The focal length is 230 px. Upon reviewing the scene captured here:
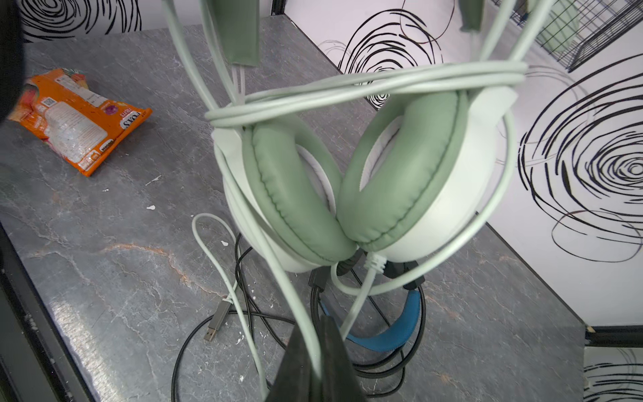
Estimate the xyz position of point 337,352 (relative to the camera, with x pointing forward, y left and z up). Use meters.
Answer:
(0.071, -0.007, -0.045)

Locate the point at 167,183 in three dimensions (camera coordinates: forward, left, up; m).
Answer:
(0.359, 0.233, 0.025)

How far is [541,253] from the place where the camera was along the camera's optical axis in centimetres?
54.7

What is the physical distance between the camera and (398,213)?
0.344 feet

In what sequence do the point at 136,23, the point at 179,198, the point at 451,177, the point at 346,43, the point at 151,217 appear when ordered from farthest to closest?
the point at 346,43 > the point at 136,23 > the point at 179,198 > the point at 151,217 > the point at 451,177

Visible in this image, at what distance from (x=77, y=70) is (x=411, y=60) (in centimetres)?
67.1

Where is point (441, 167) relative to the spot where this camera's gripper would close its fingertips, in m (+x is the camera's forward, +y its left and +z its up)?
(0.003, -0.056, 0.063)

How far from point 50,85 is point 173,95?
159 mm

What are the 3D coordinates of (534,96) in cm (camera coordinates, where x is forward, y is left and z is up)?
(44.3, -43.5, 19.1)

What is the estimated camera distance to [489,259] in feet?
1.69

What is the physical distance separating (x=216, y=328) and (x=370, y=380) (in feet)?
0.76

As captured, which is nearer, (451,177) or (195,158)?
(451,177)

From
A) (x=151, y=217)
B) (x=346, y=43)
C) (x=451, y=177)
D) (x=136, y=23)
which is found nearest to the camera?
(x=451, y=177)

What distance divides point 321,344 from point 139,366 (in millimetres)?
301

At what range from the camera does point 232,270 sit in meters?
0.33

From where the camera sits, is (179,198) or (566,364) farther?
(566,364)

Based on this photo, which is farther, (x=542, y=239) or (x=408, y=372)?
(x=542, y=239)

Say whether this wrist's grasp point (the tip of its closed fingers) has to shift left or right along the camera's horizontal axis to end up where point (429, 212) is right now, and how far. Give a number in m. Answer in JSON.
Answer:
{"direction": "right", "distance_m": 0.053}

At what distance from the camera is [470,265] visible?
1.603 feet

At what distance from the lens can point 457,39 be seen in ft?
1.60

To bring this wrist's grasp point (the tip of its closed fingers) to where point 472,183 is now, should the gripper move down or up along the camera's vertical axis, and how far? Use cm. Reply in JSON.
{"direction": "up", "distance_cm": 5.7}

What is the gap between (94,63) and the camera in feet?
1.35

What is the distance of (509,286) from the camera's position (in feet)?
1.64

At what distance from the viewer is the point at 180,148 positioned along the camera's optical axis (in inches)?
15.42

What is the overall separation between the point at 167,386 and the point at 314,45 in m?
0.82

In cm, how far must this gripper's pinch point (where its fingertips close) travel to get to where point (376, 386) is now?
32.3

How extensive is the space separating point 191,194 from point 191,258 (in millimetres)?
97
